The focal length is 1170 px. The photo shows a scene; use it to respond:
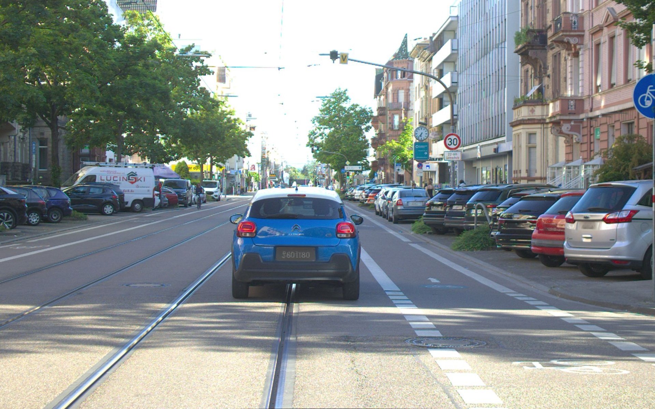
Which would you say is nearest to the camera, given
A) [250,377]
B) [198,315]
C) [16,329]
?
[250,377]

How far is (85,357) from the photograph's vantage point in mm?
10329

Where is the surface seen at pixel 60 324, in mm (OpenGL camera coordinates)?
(-2890, -1350, -12762)

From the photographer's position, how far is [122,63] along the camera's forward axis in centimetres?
4571

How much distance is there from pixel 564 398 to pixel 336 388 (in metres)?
1.69

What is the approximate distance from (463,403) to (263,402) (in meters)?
1.41

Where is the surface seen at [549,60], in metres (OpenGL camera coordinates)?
(12.23, 7.58, -63.84)

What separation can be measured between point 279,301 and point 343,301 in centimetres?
87

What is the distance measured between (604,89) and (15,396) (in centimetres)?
4557

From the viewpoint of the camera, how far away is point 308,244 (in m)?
14.7

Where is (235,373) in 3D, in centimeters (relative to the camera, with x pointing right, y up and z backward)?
(-73, -140, -952)

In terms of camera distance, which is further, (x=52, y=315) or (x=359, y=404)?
(x=52, y=315)

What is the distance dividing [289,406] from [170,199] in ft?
201

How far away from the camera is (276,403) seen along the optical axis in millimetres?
8432

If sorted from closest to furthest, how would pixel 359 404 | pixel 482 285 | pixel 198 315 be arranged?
pixel 359 404 → pixel 198 315 → pixel 482 285

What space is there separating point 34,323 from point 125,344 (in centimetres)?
208

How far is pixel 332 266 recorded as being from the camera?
14.6 m

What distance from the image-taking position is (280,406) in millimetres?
8364

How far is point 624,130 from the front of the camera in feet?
159

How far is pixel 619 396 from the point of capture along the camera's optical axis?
8574 mm

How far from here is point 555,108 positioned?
198ft

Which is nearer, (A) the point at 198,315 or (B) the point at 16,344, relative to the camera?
(B) the point at 16,344
